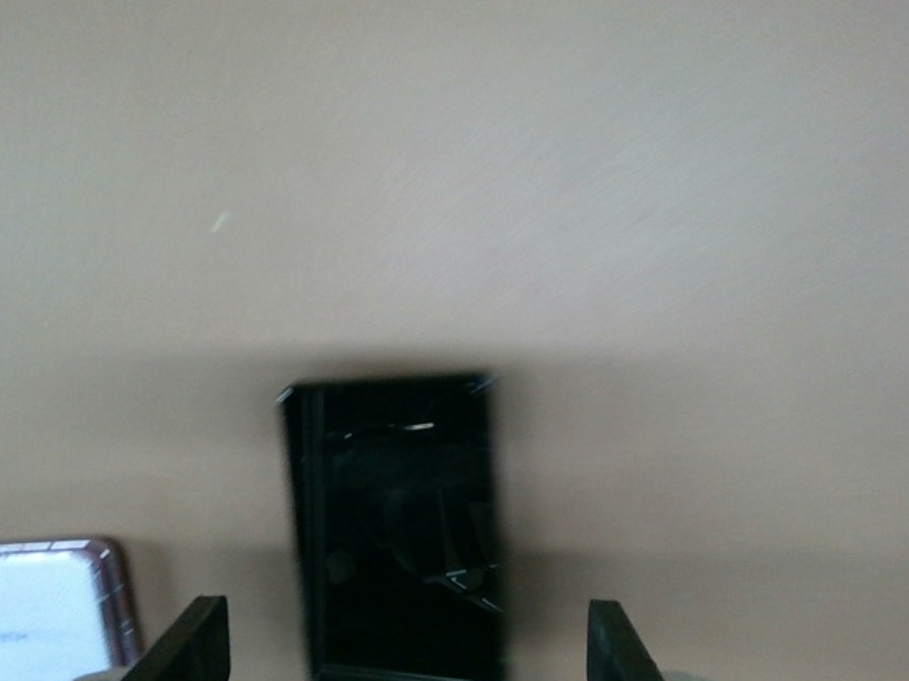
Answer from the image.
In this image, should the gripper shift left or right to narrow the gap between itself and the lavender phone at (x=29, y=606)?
Left
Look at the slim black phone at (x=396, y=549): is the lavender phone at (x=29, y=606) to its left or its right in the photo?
Left
